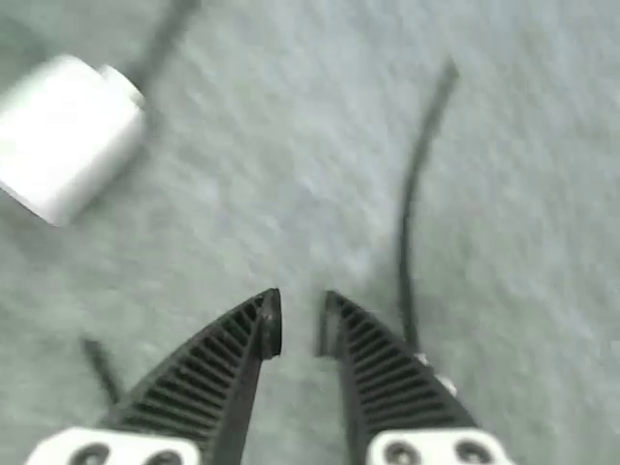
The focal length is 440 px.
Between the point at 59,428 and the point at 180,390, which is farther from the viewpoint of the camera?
the point at 59,428

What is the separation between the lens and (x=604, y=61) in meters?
0.24

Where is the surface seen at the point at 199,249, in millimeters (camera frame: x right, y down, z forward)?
(-43, 9, 178)

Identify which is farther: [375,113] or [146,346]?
[375,113]

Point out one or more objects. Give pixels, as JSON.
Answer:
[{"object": "thin black wire", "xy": [408, 194]}]

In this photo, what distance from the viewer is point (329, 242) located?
19.0cm

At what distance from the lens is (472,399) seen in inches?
7.64

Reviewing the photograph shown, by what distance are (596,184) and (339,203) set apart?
13.9 cm

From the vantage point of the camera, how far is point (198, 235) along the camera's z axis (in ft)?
0.58

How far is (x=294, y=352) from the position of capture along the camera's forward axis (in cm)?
18.1

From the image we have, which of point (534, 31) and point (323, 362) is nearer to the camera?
point (323, 362)

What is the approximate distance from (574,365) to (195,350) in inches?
7.49

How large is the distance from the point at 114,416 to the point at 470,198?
0.18m

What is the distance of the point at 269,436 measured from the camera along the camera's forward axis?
0.567ft

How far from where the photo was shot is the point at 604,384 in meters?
0.21

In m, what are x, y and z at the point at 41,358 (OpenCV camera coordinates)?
(-0.095, 0.047, 0.159)

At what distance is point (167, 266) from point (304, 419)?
8.2 cm

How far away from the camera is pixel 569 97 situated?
0.23 meters
